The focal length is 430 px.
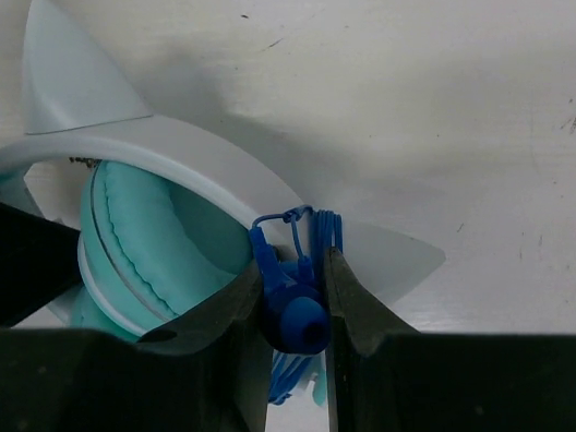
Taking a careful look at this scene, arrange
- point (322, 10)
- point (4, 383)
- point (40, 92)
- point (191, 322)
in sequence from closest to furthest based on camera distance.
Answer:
point (4, 383) → point (191, 322) → point (40, 92) → point (322, 10)

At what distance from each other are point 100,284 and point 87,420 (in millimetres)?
138

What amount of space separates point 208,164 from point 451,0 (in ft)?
0.524

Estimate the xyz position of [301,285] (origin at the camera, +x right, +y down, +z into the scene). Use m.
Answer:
(0.003, 0.017, 0.105)

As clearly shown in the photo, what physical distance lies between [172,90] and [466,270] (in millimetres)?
190

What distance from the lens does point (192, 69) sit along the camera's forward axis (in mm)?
227

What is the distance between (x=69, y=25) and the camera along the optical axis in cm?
15.1

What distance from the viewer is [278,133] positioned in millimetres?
230

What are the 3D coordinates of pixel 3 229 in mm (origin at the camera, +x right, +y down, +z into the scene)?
(-110, 5, 173)

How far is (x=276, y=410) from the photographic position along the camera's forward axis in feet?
0.229

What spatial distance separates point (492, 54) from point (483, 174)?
63 mm

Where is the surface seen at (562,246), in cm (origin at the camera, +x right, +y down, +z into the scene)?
(15.5, 1.7, 23.2)

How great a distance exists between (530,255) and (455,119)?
3.52 inches

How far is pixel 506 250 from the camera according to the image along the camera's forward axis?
0.769 ft

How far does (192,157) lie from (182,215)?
0.090 ft

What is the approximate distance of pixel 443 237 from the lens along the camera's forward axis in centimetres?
23.5

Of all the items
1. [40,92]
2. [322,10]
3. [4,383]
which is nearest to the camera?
[4,383]

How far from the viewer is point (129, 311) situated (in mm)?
156

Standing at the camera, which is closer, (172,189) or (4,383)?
(4,383)

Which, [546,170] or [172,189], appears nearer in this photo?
[172,189]

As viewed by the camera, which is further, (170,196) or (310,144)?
(310,144)

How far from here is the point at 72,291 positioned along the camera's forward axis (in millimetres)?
193

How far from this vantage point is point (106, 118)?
0.493 ft
